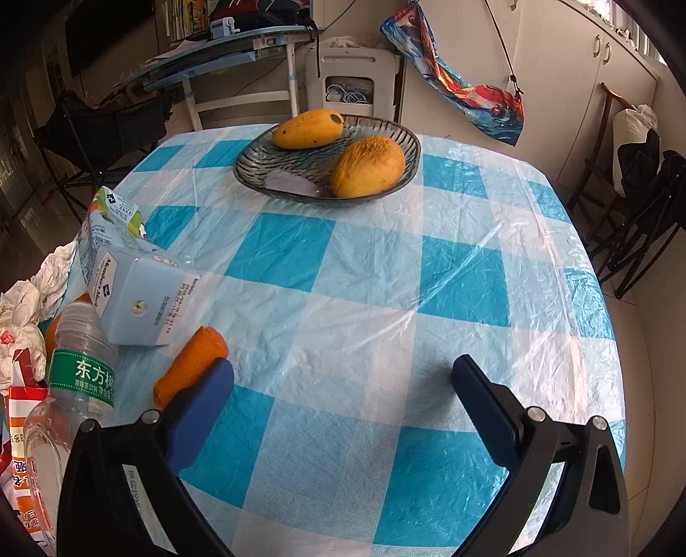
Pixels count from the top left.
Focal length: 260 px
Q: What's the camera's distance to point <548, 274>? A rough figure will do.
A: 14 cm
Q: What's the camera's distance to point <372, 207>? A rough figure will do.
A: 17 cm
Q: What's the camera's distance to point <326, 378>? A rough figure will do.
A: 11 cm
